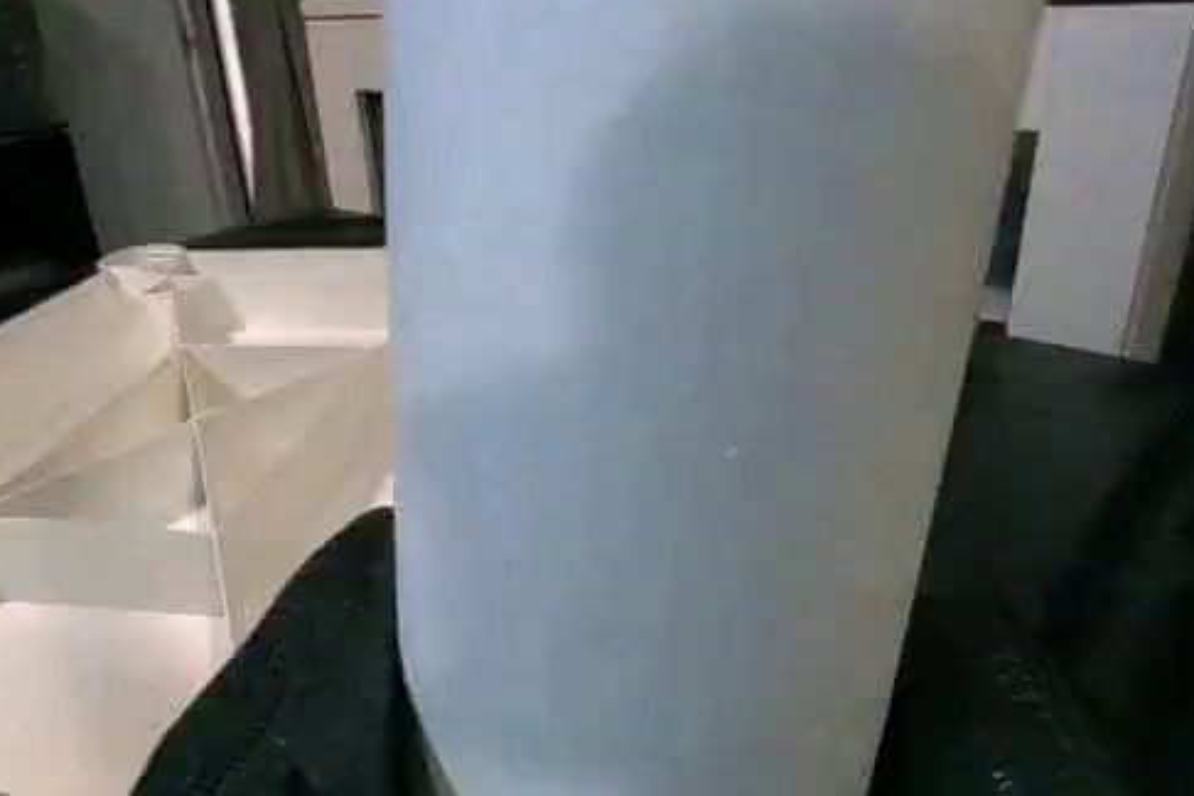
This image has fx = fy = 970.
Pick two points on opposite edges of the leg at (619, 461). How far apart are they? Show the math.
Actual span: about 3.8 cm
Edge pixels: (396, 461), (942, 461)
Apparent span = 942 - 396 = 546 px
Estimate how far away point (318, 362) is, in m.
0.480
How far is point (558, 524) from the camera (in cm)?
6.1
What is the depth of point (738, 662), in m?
0.063
